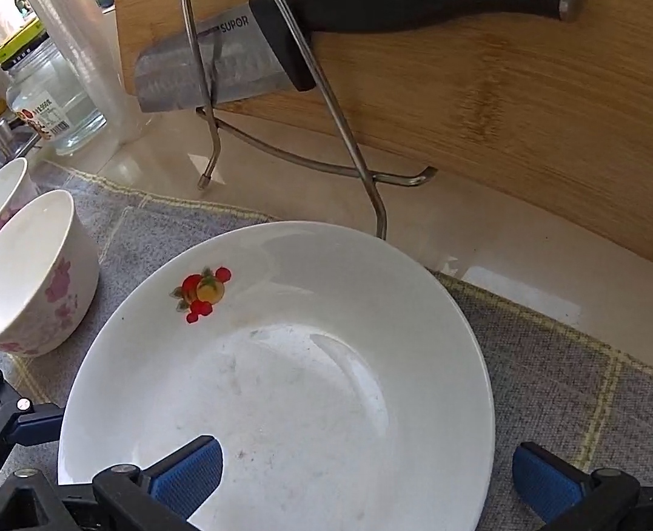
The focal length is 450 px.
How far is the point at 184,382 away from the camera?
0.194m

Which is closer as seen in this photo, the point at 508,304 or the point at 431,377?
the point at 431,377

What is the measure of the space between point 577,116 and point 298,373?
0.141 metres

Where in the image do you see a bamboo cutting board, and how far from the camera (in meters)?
(506,87), 0.130 meters

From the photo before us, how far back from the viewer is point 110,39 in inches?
12.27

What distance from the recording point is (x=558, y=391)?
151mm

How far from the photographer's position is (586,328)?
0.162 m

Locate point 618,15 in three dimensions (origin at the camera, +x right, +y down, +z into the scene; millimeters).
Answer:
(78, -75, 94)

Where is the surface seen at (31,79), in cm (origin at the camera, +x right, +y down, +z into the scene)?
(-29.9, -19.9, 35.8)

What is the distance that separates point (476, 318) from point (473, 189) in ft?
0.252

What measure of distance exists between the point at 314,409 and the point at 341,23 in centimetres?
14.4

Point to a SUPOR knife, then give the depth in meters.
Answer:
(385, 2), 0.125 meters

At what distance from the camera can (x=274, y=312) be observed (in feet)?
0.653

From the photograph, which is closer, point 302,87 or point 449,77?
point 449,77

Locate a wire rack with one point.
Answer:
(336,123)

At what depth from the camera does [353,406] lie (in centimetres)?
16.5

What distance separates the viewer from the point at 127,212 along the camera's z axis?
0.289 meters

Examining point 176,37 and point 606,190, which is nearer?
point 606,190

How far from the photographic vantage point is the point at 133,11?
0.832 feet

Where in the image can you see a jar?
(57,105)
